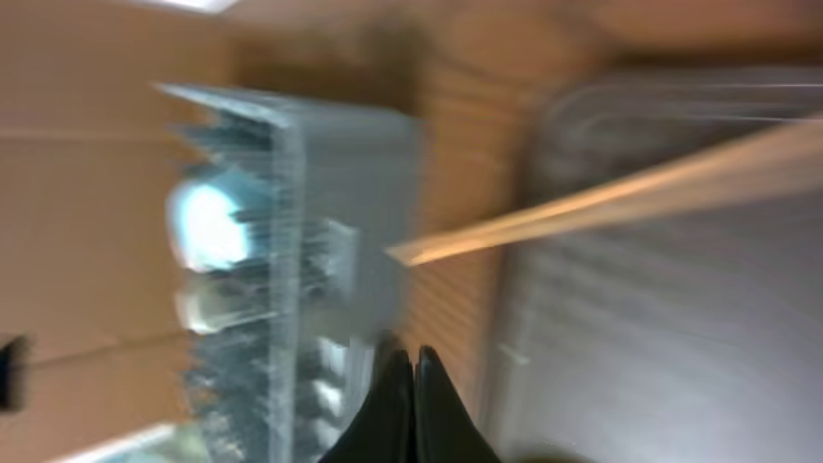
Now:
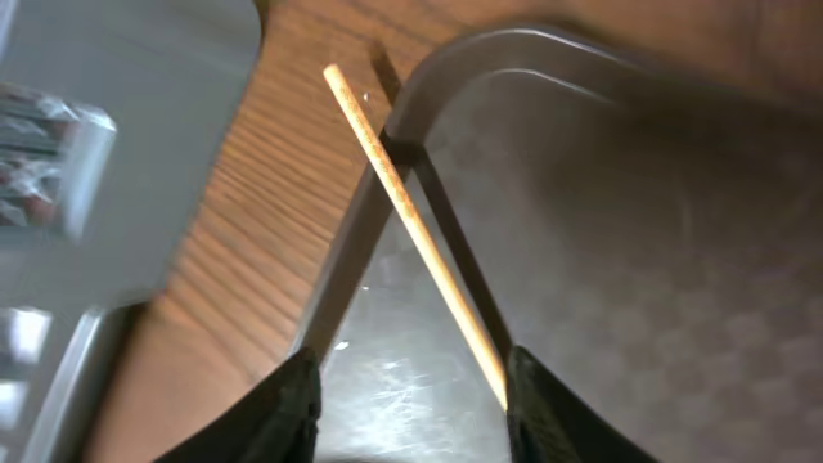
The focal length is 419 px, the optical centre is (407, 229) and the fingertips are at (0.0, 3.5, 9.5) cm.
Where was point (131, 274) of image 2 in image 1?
[379, 317]
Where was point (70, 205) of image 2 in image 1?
[341, 285]
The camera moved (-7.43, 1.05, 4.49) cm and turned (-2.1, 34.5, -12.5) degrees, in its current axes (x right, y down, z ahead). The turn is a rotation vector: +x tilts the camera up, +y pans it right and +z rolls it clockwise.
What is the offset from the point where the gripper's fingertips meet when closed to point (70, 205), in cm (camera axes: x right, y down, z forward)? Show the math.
Match in image 1: (341, 285)
Lens distortion: small
Corrected for the turn = (341, 285) rotated by (2.1, -34.5, 12.5) degrees = (-1, 230)
Parallax in x = -1 - 70 = -71 px
Pixels from centre = -1 - 407 = -408 px
Depth = (focal length * move right - pixels from centre * move ahead) / parallax = (419 * (-7.43) - (-408) * 4.49) / (-71) = (-3113.17 - (-1831.92)) / (-71) = -1281.25 / (-71) = 18.0 cm
Right of the camera: about -14.7 cm
Down from the camera: about -1.1 cm
Offset = (right, down, depth) - fingertips = (-14.7, -1.1, 18.0) - (0.0, 3.5, 9.5) = (-14.7, -4.6, 8.5) cm
Between the fingers? no
